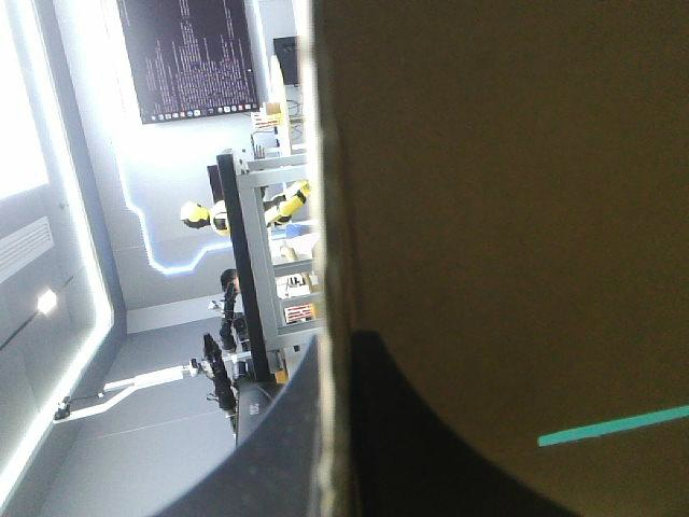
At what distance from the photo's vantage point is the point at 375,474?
67 mm

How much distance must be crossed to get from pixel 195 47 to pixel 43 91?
120.2cm

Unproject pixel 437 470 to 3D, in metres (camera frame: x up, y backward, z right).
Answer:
(-0.030, -0.067, 0.012)

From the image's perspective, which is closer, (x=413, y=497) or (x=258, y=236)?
(x=413, y=497)

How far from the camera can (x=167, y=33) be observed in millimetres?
4386

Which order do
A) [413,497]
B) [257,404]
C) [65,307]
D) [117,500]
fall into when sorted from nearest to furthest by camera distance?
[413,497]
[257,404]
[117,500]
[65,307]

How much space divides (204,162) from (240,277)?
314.7 cm

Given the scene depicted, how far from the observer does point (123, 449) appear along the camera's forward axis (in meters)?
3.260

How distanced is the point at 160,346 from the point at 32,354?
1.043m

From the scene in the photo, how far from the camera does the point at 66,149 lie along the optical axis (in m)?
4.104

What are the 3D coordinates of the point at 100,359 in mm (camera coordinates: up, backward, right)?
(-971, -4096, -1826)

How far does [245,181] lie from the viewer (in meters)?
1.619

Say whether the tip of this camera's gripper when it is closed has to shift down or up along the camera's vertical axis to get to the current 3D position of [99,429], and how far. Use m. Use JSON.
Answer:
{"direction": "down", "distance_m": 1.239}

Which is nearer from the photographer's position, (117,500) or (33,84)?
(117,500)

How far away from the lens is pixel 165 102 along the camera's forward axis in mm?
4472

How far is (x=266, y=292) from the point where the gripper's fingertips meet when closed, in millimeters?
1579

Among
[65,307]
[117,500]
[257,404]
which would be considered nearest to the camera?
[257,404]

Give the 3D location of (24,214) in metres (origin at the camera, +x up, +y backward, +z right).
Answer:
(0.116, -3.623, -2.127)

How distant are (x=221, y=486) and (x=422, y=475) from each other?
2.4 centimetres

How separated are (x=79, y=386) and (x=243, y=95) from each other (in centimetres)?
259.8

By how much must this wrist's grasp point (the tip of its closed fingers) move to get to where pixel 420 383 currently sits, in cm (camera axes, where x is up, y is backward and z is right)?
(-1.3, -3.6, 2.2)

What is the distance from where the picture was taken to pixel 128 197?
14.822 ft

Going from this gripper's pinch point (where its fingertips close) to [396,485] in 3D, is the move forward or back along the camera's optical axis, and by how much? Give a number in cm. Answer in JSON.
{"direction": "back", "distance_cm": 5.6}

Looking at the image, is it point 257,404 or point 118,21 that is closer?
point 257,404

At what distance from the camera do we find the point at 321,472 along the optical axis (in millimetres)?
68

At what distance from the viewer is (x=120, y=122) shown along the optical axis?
4.416 m

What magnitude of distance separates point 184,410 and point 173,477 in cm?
55.3
